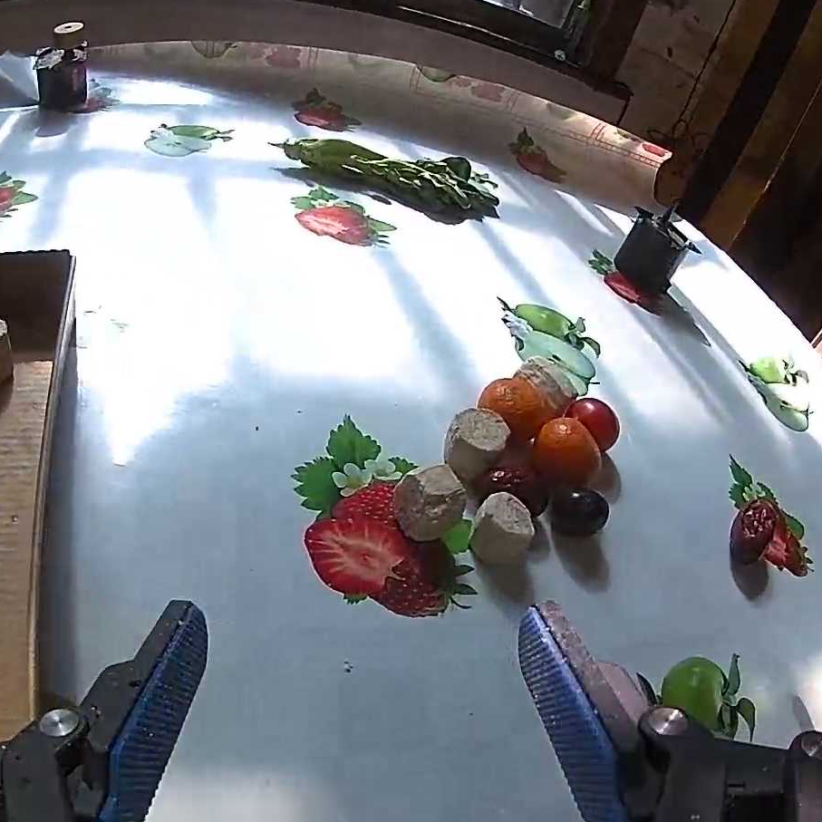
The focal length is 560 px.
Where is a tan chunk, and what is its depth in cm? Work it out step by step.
Pixel: (429, 498)
Edge pixels: (395, 512), (466, 493)
Size in the image = sqrt((466 - 395)^2 + (512 - 493)^2) = 73 px
True size: about 2.8 cm
Distance from the camera = focal length * true size / size in the image = 560 * 2.8 / 73 = 21.5 cm
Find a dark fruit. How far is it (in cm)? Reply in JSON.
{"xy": [580, 510], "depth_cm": 23.0}
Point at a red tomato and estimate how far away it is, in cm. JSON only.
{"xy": [590, 412], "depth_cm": 26.6}
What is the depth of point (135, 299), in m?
0.27
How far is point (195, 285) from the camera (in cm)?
28.9
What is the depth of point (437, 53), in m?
1.01
